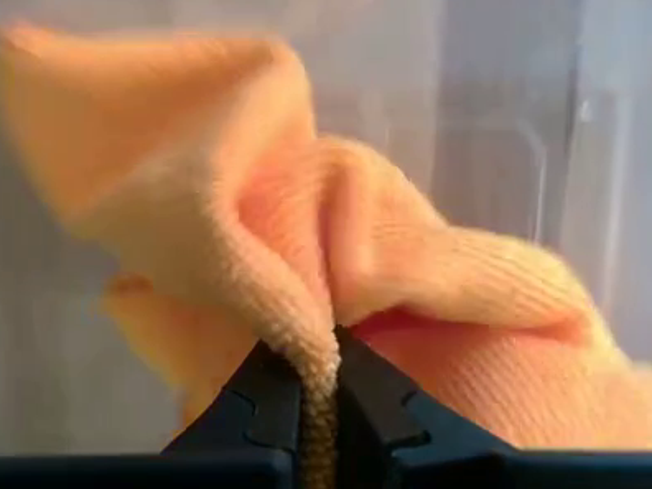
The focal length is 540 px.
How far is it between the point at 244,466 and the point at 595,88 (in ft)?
0.610

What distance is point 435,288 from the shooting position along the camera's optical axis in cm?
12.0

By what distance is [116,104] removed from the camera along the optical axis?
0.475 feet

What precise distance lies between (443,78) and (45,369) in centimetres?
17.8

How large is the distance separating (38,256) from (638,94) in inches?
8.30

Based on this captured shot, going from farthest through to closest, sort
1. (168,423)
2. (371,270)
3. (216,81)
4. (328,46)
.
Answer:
1. (168,423)
2. (328,46)
3. (216,81)
4. (371,270)

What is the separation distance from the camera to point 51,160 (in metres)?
0.150

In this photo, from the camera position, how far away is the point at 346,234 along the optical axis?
11.2cm

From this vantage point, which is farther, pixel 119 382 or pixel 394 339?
pixel 119 382

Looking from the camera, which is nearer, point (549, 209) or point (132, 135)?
point (132, 135)

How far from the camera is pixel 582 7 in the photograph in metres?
0.179

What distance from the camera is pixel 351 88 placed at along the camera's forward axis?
0.179 meters

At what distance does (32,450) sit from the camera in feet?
0.649

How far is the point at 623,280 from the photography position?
0.638ft

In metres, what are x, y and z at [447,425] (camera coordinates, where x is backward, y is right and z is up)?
(-0.066, 0.014, -0.022)

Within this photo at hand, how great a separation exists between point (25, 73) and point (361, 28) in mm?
106

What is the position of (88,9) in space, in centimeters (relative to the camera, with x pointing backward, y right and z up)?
(-17.1, -8.0, 7.9)
